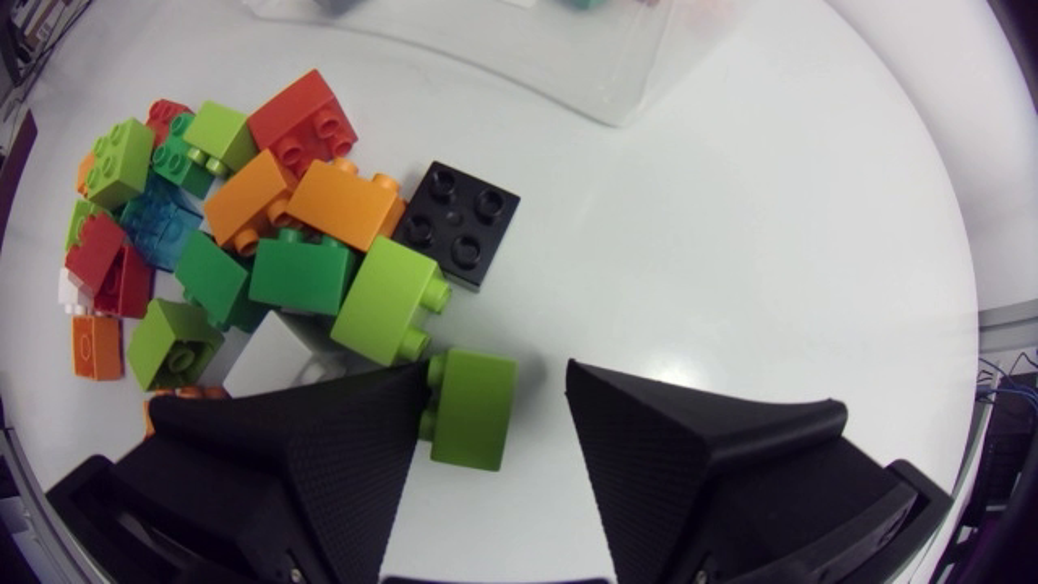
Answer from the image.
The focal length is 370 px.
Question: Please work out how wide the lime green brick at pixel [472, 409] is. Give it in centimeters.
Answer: roughly 2.0cm

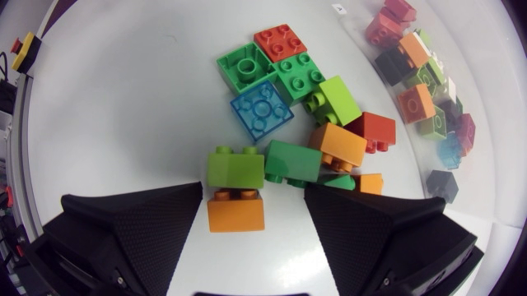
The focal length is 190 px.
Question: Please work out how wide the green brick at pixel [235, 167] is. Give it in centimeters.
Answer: roughly 1.9cm

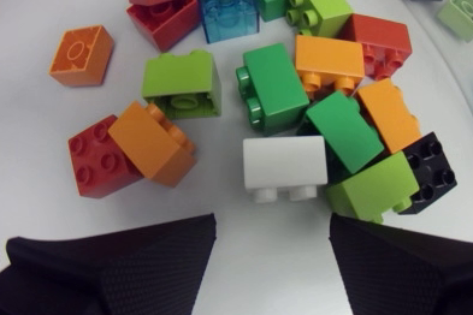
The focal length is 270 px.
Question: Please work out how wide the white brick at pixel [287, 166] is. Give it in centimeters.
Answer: roughly 2.0cm

